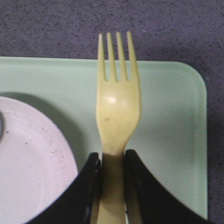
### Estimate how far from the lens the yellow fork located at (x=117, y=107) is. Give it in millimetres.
Maybe 120 mm.

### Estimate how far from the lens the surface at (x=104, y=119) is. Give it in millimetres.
Maybe 119 mm.

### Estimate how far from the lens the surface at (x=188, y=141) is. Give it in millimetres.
Maybe 246 mm.

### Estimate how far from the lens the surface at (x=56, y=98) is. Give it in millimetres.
Maybe 256 mm.

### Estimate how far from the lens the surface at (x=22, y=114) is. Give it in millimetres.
Maybe 243 mm.

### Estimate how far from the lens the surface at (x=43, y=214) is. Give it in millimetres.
Maybe 66 mm.

